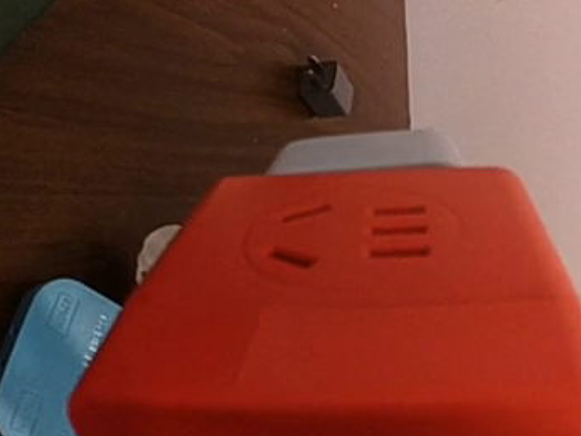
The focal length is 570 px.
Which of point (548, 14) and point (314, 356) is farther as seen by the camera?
point (548, 14)

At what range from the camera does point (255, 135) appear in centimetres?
34.9

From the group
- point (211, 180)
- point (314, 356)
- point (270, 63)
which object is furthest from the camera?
point (270, 63)

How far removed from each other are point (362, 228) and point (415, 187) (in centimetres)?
1.6

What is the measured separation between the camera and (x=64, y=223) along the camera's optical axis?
216 millimetres

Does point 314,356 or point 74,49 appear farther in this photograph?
point 74,49

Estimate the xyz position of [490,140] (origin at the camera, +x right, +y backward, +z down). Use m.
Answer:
(0.247, -0.666, -0.097)

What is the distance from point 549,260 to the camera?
0.07 m

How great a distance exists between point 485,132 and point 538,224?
63.5cm

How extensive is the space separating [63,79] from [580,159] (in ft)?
1.95

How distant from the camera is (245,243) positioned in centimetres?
8.1

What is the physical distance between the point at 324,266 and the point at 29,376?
0.15 m

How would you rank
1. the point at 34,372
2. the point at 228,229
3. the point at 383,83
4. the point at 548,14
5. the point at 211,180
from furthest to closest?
1. the point at 548,14
2. the point at 383,83
3. the point at 211,180
4. the point at 34,372
5. the point at 228,229

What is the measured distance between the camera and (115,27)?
23.8 cm

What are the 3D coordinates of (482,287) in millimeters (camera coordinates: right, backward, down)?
(23, -64, 8)

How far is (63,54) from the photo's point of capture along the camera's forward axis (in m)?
0.21

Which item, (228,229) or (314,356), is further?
(228,229)

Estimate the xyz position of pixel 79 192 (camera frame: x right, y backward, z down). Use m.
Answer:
(-0.087, -0.224, -0.010)

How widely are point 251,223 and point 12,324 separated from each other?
0.14 meters

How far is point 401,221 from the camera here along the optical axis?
3.19 inches

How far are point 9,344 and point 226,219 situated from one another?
0.427ft

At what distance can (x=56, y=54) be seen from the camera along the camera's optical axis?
210mm

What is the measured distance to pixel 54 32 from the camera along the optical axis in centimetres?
20.8
